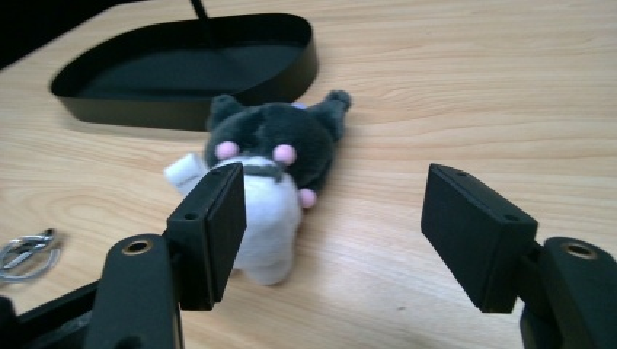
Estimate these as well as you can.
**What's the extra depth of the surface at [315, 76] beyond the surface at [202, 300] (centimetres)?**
20.5 centimetres.

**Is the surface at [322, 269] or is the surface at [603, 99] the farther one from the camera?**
The surface at [603, 99].

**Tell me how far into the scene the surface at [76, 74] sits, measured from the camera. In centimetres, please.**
36.5 centimetres.

